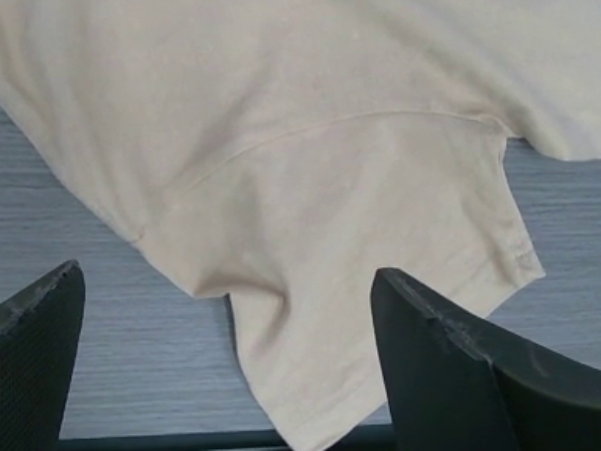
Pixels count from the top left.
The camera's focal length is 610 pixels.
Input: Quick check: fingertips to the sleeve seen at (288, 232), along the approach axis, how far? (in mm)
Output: 113 mm
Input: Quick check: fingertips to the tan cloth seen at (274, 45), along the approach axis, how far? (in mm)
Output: 180 mm
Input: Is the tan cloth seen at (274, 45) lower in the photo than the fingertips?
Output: No
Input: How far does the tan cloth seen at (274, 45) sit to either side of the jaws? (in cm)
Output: 1.9 cm right
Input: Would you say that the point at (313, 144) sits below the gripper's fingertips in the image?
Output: No
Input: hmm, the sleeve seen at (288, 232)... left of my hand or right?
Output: Right
